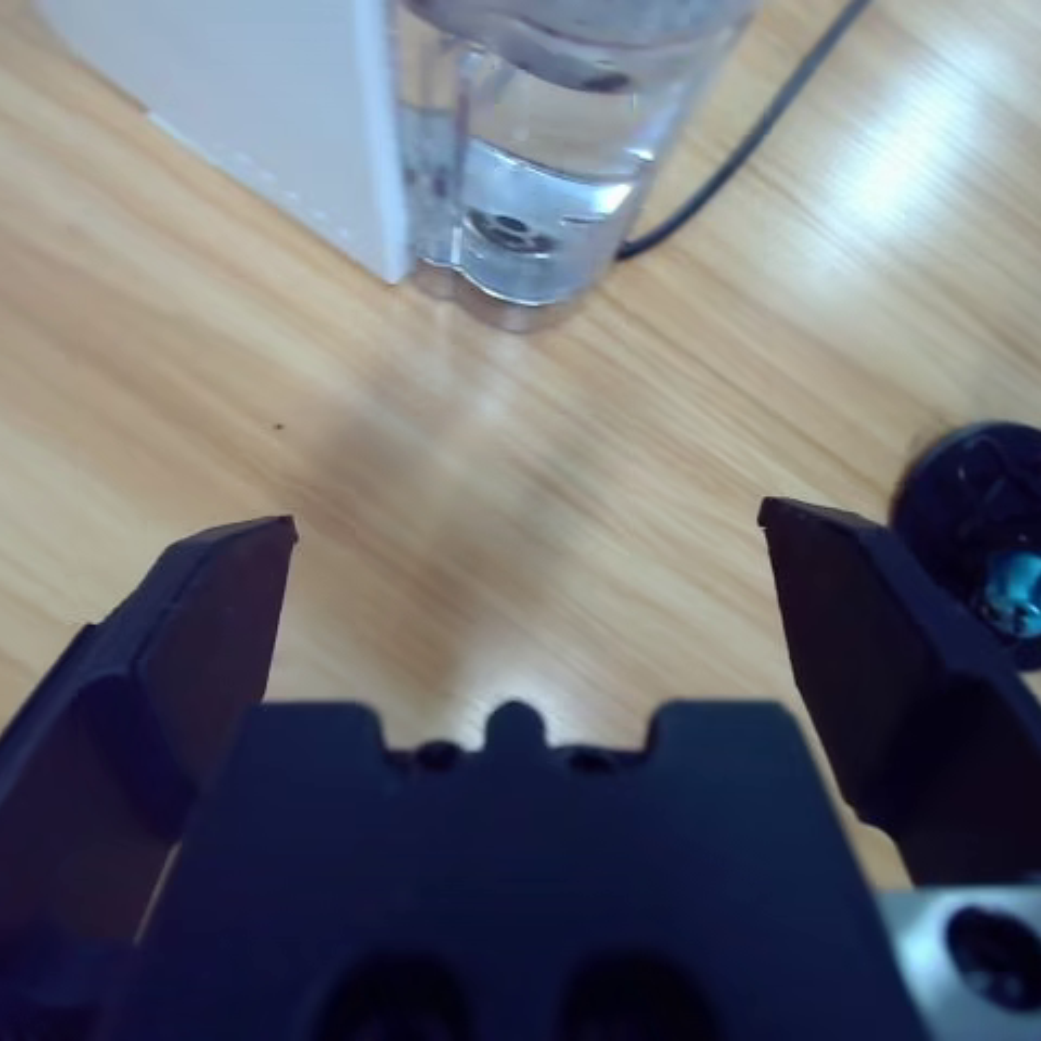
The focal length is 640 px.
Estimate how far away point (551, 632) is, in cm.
26.1
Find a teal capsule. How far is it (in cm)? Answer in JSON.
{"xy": [1018, 575], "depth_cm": 24.4}
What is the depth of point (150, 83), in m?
0.235
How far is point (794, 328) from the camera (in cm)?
28.5
